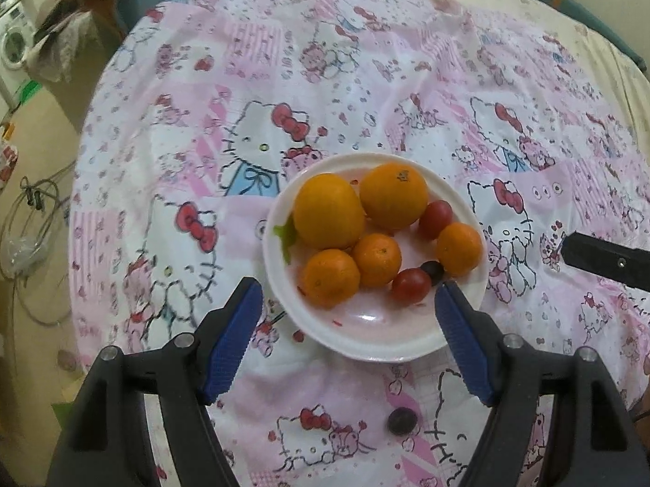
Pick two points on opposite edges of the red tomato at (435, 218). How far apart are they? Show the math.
Actual size ≈ 4.0 cm
Opposite edges: (419, 235), (449, 204)
Apparent size = √((449 - 419)² + (235 - 204)²) = 43 px
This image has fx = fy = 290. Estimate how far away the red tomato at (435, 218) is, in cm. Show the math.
Distance = focal length · actual size / apparent size = 290 · 4.0 / 43 = 27.0 cm
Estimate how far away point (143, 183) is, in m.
0.221
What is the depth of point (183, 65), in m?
0.300
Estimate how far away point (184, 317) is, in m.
0.173
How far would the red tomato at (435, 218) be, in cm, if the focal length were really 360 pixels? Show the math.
Distance = focal length · actual size / apparent size = 360 · 4.0 / 43 = 33.5 cm
